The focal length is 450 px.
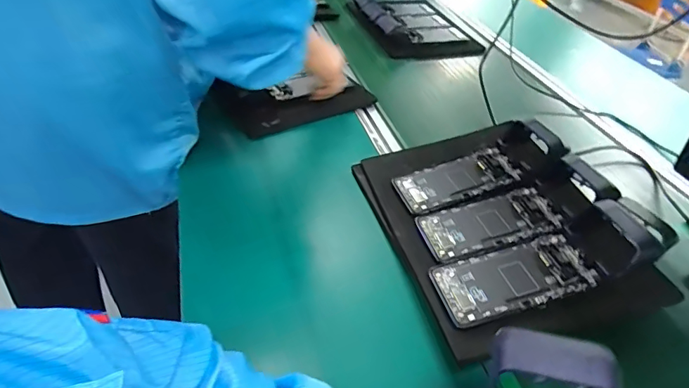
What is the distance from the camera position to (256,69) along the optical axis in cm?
52.2

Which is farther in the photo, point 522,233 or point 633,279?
point 522,233

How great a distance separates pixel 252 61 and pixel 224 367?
1.078 feet

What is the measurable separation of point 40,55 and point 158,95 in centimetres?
12.0

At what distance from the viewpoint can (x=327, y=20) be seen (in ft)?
3.815

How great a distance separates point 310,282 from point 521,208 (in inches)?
13.65

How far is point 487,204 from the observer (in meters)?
0.550

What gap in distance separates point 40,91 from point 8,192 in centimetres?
15.8

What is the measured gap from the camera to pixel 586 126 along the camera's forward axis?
0.912m

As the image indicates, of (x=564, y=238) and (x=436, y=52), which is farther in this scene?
(x=436, y=52)

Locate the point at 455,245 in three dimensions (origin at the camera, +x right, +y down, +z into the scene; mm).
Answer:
(125, 58, 499)

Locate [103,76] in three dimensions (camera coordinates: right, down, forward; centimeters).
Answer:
(-26.3, -12.9, 51.6)

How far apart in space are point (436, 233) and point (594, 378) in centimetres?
25.6

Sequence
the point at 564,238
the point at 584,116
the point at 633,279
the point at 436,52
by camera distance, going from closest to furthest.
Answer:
the point at 633,279, the point at 564,238, the point at 584,116, the point at 436,52

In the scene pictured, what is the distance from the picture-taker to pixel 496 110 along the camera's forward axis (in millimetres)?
958

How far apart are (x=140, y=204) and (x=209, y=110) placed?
0.608 ft

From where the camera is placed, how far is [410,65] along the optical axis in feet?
3.376

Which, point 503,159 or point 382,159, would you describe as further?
point 382,159

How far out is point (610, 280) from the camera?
43.3 centimetres

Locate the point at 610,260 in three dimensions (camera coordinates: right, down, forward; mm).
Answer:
(270, 67, 441)

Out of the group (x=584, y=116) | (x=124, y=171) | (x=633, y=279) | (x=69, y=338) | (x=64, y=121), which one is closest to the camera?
(x=69, y=338)

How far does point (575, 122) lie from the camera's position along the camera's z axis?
3.021 ft

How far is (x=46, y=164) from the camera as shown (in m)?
0.586
